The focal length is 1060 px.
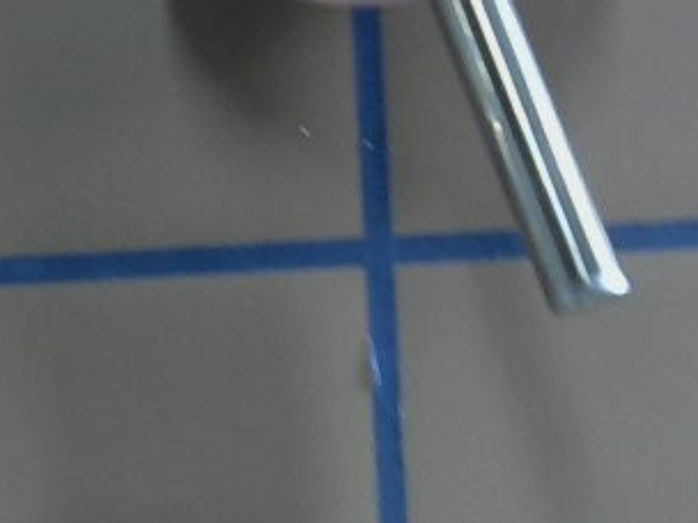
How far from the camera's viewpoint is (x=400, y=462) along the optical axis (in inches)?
13.82

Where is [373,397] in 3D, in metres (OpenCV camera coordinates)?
(0.008, 0.046, 0.352)

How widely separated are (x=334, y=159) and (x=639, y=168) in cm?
10.1

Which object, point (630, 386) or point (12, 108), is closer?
point (630, 386)

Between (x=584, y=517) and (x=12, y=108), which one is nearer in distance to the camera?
(x=584, y=517)

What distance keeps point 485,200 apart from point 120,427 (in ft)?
0.47

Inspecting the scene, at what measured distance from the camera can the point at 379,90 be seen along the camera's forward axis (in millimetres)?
356

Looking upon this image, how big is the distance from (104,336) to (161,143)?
6.8 cm

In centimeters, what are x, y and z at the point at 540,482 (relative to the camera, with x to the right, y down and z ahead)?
(6.3, 7.3, 34.6)

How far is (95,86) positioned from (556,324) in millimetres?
175

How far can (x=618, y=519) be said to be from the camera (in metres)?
0.34

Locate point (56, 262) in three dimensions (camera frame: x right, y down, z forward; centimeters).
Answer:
(-9.9, 0.1, 36.5)

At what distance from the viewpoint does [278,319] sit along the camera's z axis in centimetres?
35.6

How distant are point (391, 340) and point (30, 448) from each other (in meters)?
0.13

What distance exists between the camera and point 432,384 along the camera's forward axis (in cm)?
35.1

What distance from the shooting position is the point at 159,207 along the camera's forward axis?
36.2cm

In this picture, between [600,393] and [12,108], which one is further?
[12,108]

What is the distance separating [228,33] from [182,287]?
87mm

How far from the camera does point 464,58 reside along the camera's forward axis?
0.25m

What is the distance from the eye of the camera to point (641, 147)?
0.35 meters

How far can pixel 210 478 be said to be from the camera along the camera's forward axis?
14.04 inches
